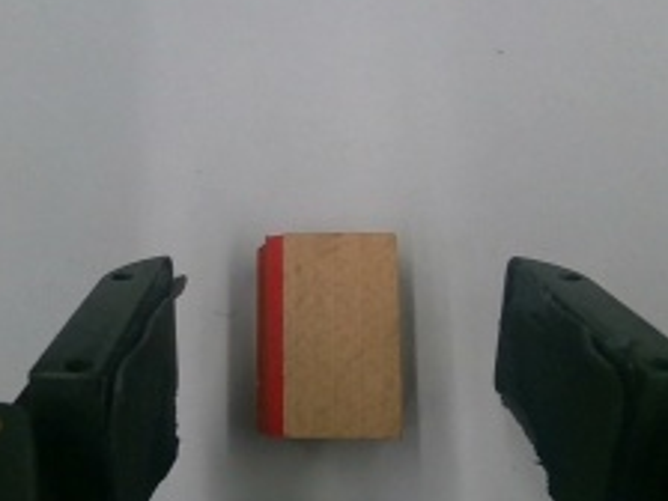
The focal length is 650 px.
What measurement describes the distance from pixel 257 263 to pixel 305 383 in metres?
0.02

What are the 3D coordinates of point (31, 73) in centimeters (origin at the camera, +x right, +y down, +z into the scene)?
(-6.6, -3.9, 13.7)

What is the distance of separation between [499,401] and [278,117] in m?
0.07

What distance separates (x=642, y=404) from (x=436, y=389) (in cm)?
5.9

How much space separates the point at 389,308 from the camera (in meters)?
0.11

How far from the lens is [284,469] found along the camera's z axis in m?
0.12

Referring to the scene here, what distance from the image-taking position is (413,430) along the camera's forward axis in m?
0.12

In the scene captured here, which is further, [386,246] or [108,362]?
[386,246]

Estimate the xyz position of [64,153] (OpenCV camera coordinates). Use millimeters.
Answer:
(-57, -21, 134)

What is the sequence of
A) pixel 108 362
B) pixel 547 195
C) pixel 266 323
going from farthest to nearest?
pixel 547 195 > pixel 266 323 > pixel 108 362

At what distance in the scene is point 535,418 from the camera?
0.299ft

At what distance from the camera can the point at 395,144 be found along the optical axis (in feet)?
0.44

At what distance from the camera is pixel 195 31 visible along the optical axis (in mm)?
139

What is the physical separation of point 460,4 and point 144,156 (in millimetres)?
74

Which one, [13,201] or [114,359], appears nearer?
[114,359]

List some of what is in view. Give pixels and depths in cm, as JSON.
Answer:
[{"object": "small wooden block", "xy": [332, 338], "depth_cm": 11.2}]

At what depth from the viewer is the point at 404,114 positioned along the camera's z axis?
0.14 metres

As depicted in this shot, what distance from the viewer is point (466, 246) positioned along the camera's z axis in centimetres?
13.1
